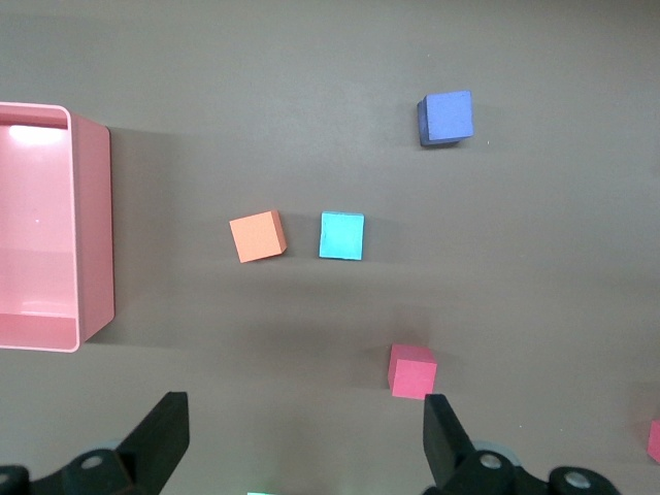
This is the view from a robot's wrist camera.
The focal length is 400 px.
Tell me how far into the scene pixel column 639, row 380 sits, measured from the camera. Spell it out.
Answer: six hundred thirty-nine millimetres
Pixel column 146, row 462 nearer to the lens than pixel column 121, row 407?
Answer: yes
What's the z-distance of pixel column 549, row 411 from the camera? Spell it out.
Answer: six hundred fifty-one millimetres
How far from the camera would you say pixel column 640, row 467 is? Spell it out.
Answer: six hundred sixty-four millimetres
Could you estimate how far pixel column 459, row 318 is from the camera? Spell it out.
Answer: six hundred twenty-nine millimetres
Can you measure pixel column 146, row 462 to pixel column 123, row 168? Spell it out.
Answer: five hundred eighty-two millimetres
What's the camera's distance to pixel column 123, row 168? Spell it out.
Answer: six hundred one millimetres
